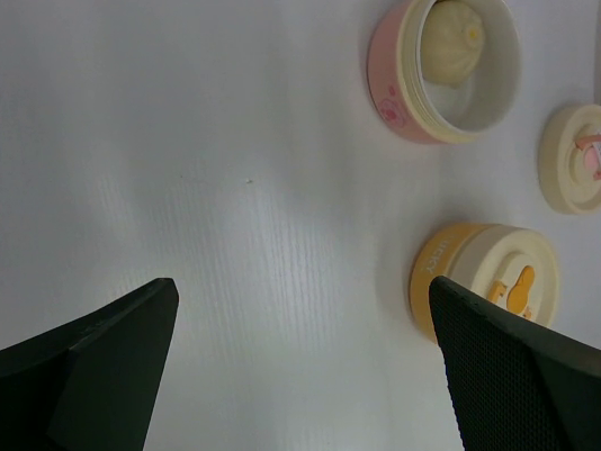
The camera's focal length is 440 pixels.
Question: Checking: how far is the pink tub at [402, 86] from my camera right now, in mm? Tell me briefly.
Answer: The pink tub at [402, 86] lies at roughly 306mm from the camera.

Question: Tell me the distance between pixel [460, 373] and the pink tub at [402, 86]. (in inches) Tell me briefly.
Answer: The actual distance between pixel [460, 373] and the pink tub at [402, 86] is close to 9.2in.

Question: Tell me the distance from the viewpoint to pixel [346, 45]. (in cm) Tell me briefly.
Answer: Along the camera's viewing axis, pixel [346, 45] is 32.8cm out.

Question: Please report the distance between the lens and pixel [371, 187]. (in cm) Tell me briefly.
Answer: The camera is separated from pixel [371, 187] by 35.1cm.

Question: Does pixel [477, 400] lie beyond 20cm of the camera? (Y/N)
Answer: N

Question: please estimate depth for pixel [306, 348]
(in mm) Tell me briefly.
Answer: Seen from the camera, pixel [306, 348] lies at a depth of 336mm.

